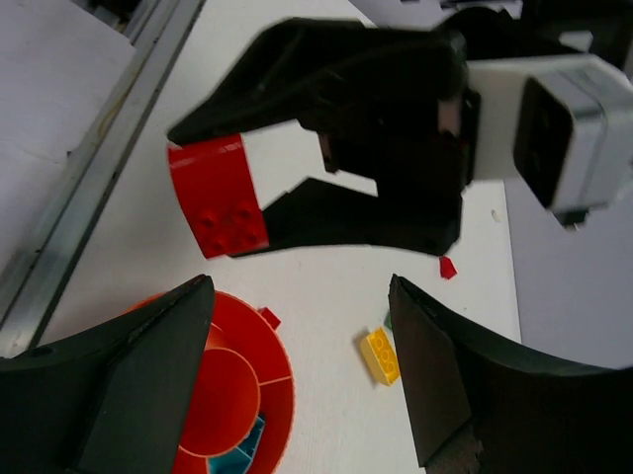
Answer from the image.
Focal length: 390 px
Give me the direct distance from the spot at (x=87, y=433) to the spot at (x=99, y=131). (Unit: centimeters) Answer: About 36.5 cm
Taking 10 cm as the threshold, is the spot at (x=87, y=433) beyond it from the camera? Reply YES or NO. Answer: NO
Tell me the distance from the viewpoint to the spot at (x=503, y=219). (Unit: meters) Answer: About 0.823 m
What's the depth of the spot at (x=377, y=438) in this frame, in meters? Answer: About 0.443 m
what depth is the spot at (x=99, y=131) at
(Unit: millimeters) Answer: About 363 mm
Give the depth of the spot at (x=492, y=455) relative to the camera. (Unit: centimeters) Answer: About 6.9 cm
